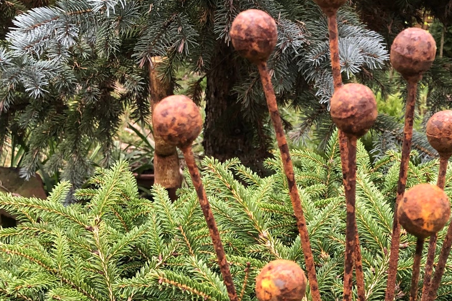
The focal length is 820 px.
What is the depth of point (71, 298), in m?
1.08
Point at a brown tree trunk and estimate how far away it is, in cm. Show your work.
Pixel: (231, 115)
Edge pixels: (216, 43), (250, 169)
Span in pixels = √((250 - 216)² + (169 - 43)²) = 131 px
Physical span ≈ 38.3 cm
Depth = focal length × physical span / span in pixels = 820 × 38.3 / 131 = 239.7 cm
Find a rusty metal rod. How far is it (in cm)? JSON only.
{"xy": [342, 156], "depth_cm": 87.1}
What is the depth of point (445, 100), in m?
2.13
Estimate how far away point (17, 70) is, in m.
1.84
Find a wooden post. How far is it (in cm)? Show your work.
Pixel: (160, 147)
Edge pixels: (155, 55), (171, 198)
Span in pixels = √((171 - 155)² + (198 - 55)²) = 144 px
Physical span ≈ 40.6 cm
Depth = focal length × physical span / span in pixels = 820 × 40.6 / 144 = 231.2 cm
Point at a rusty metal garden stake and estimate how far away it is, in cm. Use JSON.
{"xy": [411, 69], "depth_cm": 79.4}
